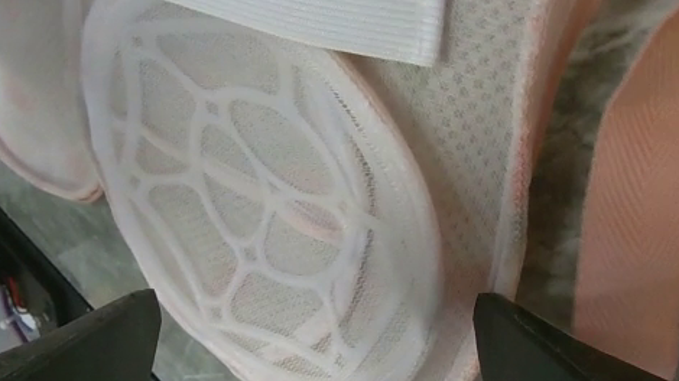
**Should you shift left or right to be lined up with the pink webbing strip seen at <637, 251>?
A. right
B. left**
A.

